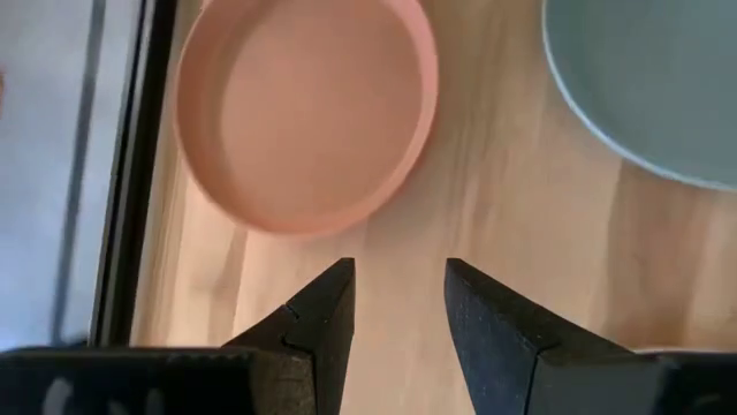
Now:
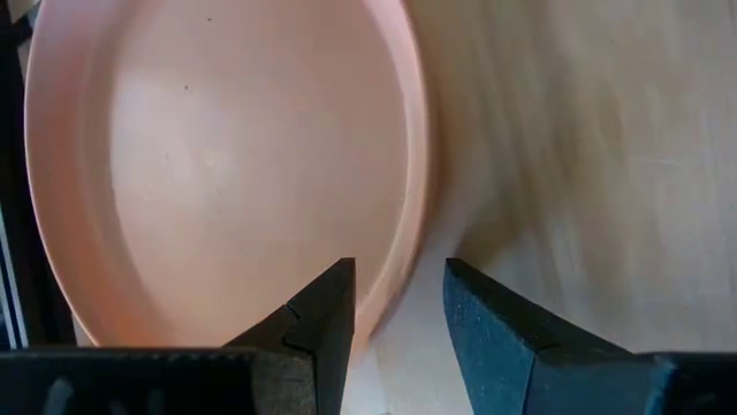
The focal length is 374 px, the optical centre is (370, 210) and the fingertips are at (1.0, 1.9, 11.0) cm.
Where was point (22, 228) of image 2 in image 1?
[148, 111]
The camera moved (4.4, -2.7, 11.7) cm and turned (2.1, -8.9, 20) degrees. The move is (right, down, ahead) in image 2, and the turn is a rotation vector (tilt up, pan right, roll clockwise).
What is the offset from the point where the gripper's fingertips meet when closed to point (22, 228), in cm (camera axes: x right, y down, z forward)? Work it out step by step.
Same point in image 1: (148, 111)
Lens distortion: small
With the camera's turn undone = (148, 111) rotated by (-2.1, 8.9, -20) degrees = (205, 198)
Shift in x = 205 - 22 = 183 px
Pixels from centre = 205 - 370 = -165 px
Depth = (focal length × move right - pixels from centre × move ahead) / shift = (374 × 4.4 - (-165) × 11.7) / 183 = (1645.6 - (-1930.5)) / 183 = 3576.1 / 183 = 19.5 cm
Right of the camera ≈ -18.4 cm
Down from the camera ≈ 1.0 cm
From the fingertips = (right, down, depth) - fingertips = (-18.4, 1.0, 19.5) - (1.0, 1.9, 11.0) = (-19.4, -0.9, 8.5) cm
Would the fingertips close on that exact spot? no
